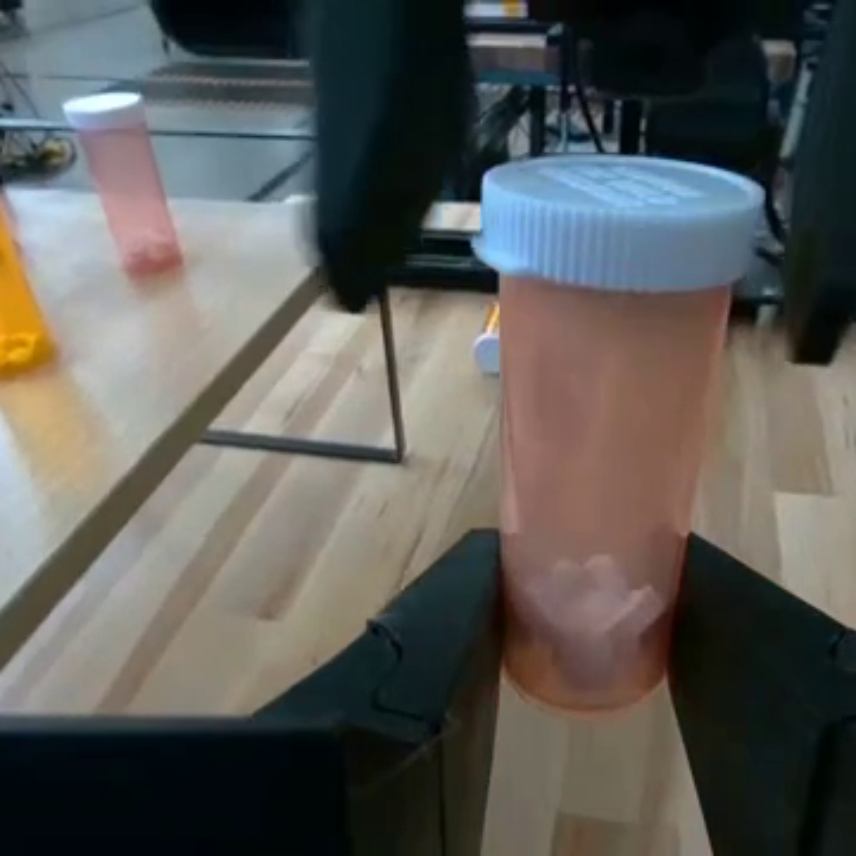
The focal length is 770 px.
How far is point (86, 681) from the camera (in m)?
0.321
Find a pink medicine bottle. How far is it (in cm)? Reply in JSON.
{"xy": [617, 236], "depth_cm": 6.9}
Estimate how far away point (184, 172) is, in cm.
340.9
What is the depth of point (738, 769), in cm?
7.6
